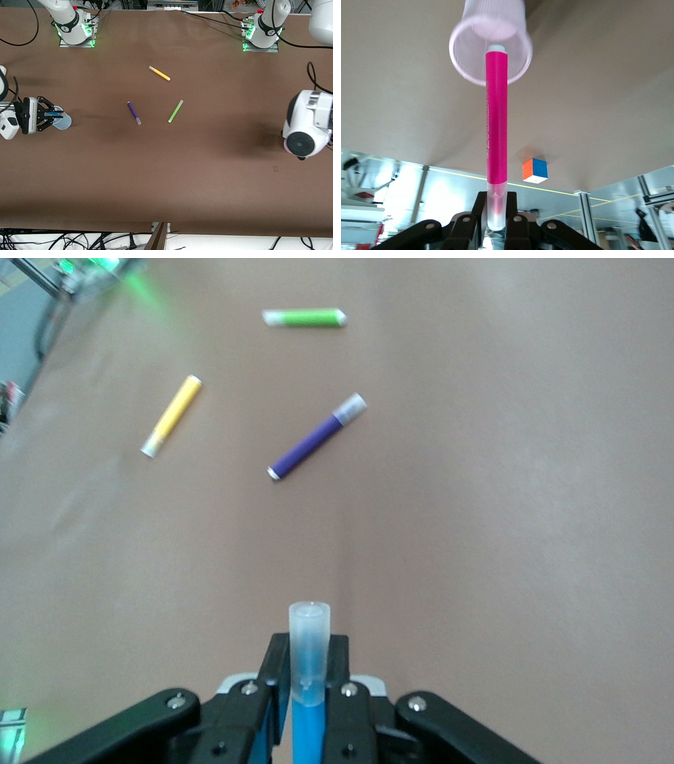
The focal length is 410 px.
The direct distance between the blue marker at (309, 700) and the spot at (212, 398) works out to twenty inches.
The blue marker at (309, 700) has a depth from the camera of six inches.
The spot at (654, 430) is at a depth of thirteen inches.
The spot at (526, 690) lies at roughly eleven inches from the camera.
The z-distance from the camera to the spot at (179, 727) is four inches.
